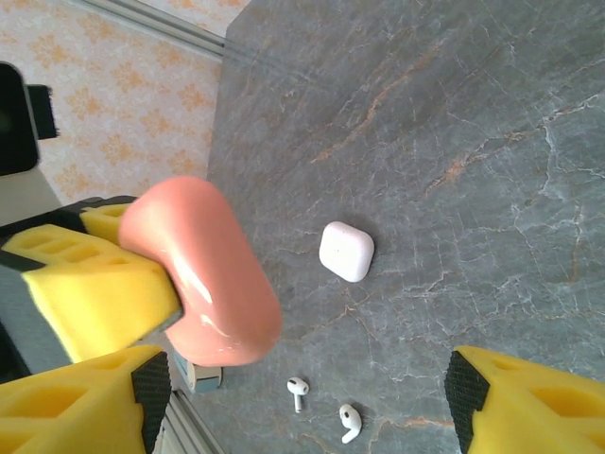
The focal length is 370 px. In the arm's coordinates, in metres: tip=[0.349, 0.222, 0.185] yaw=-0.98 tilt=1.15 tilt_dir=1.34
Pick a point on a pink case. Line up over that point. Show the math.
Pink case: pixel (203, 274)
Going straight down, the gripper lands at: (589, 344)
Gap right in the picture ≈ -0.014 m
Gap up in the picture ≈ 0.022 m
Picture right, in the arm's axes = (cos(yaw), sin(yaw)) = (cos(-0.98), sin(-0.98)) = (0.557, -0.830)
Picture up, in the arm's axes = (-sin(yaw), cos(yaw)) = (0.830, 0.557)
Move = gap right × picture right + gap up × picture up = -0.014 × (0.557, -0.830) + 0.022 × (0.830, 0.557) = (0.010, 0.024) m
Target = tip + move = (0.349, 0.222) + (0.010, 0.024) = (0.359, 0.246) m
Length of the move = √(0.010² + 0.024²) = 0.026 m
Lined up to begin with (within 0.02 m)? 0.026 ≥ 0.02, so no
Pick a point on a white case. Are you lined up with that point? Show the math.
White case: pixel (346, 251)
Going straight down, the gripper lands at: (589, 344)
Gap right in the picture ≈ -0.157 m
Gap up in the picture ≈ 0.071 m
Picture right, in the arm's axes = (cos(yaw), sin(yaw)) = (cos(-0.98), sin(-0.98)) = (0.557, -0.830)
Picture up, in the arm's axes = (-sin(yaw), cos(yaw)) = (0.830, 0.557)
Move = gap right × picture right + gap up × picture up = -0.157 × (0.557, -0.830) + 0.071 × (0.830, 0.557) = (-0.029, 0.170) m
Target = tip + move = (0.349, 0.222) + (-0.029, 0.170) = (0.320, 0.392) m
Length of the move = √((-0.029)² + 0.170²) = 0.172 m
Lined up (within 0.02 m)? 0.172 ≥ 0.02, so no
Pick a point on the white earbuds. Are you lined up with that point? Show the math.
White earbuds: pixel (298, 390)
Going straight down, the gripper lands at: (589, 344)
Gap right in the picture ≈ -0.251 m
Gap up in the picture ≈ -0.051 m
Picture right, in the arm's axes = (cos(yaw), sin(yaw)) = (cos(-0.98), sin(-0.98)) = (0.557, -0.830)
Picture up, in the arm's axes = (-sin(yaw), cos(yaw)) = (0.830, 0.557)
Move = gap right × picture right + gap up × picture up = -0.251 × (0.557, -0.830) + (-0.051) × (0.830, 0.557) = (-0.182, 0.180) m
Target = tip + move = (0.349, 0.222) + (-0.182, 0.180) = (0.167, 0.402) m
Length of the move = √((-0.182)² + 0.180²) = 0.256 m
Lined up (within 0.02 m)? 0.256 ≥ 0.02, so no
